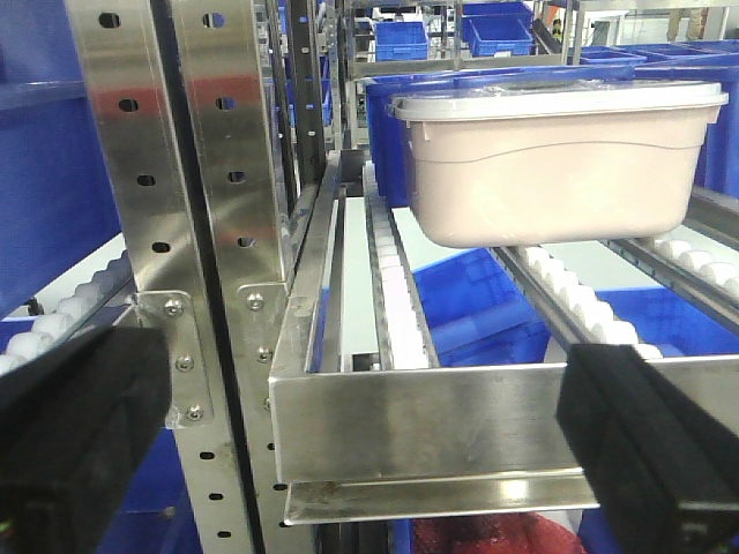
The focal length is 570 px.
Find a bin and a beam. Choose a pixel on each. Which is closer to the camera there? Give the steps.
Bin: at (554, 162), depth ~ 54.1 cm
Beam: at (463, 421), depth ~ 32.2 cm
Comparison: 32.2 < 54.1
Closer to the camera: beam
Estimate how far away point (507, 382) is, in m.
0.312
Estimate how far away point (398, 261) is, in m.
0.517
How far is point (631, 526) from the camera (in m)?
0.085
